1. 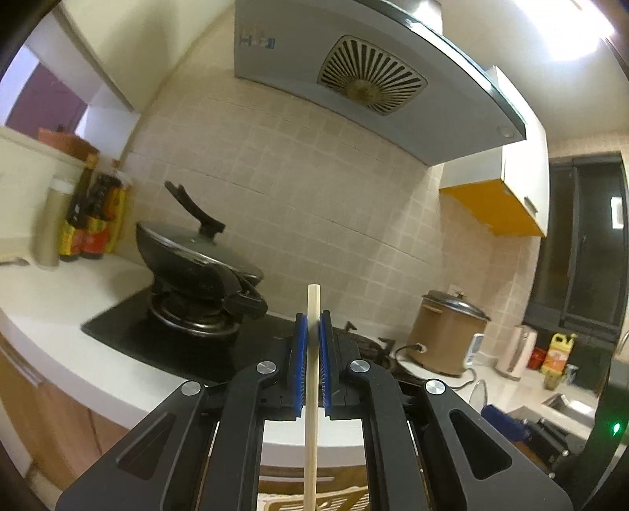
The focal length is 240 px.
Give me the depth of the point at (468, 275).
Roughly 104.8 cm
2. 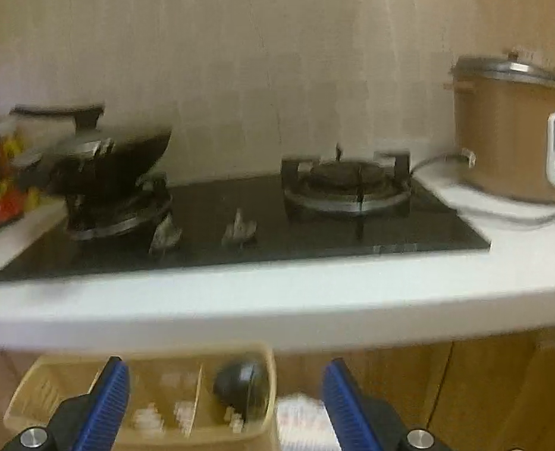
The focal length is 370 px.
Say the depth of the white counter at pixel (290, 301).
Roughly 33.7 cm
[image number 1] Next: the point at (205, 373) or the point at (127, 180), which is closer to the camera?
The point at (205, 373)
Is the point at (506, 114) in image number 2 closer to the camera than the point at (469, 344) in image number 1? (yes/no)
Yes
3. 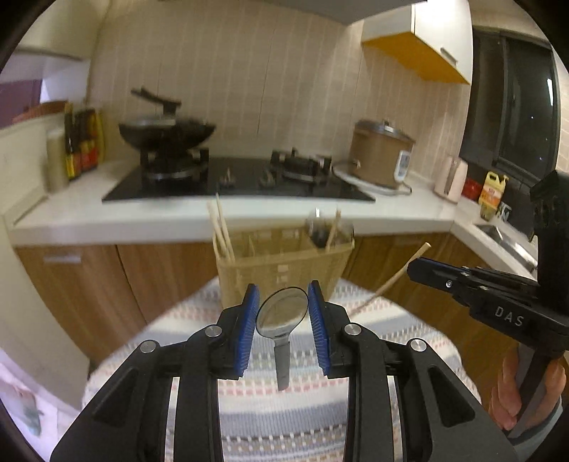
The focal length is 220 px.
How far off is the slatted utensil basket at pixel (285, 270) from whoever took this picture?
Roughly 26.6 cm
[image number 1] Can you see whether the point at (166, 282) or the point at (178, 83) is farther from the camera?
The point at (178, 83)
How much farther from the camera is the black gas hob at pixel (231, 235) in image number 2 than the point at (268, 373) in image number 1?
37.0 cm
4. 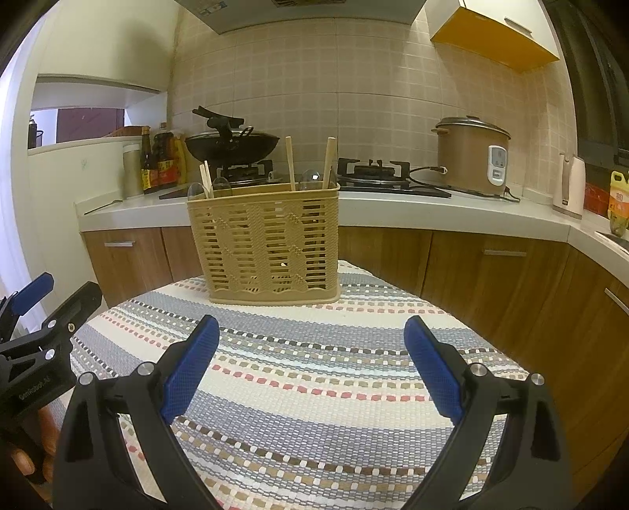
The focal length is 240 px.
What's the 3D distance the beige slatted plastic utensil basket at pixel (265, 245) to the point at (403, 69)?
Roughly 99.0 cm
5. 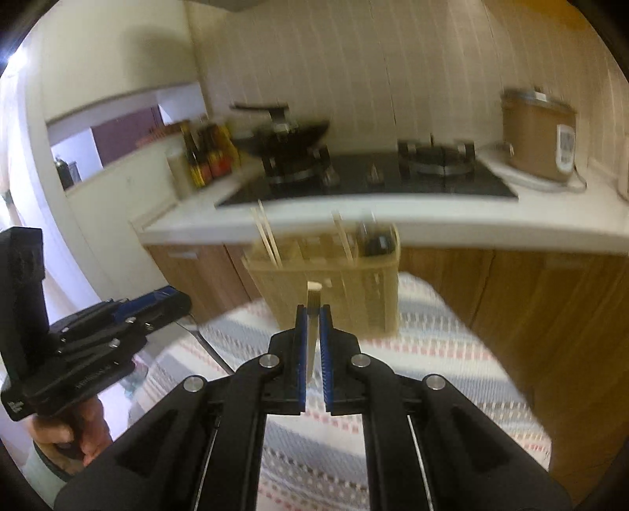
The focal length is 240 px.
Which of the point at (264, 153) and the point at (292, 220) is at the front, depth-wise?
The point at (292, 220)
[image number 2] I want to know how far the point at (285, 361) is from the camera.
Roughly 36.0 cm
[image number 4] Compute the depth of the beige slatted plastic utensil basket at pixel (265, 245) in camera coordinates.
Roughly 27.3 cm
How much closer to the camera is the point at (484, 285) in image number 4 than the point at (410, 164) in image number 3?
72.1 cm
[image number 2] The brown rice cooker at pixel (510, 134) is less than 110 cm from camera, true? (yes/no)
Yes
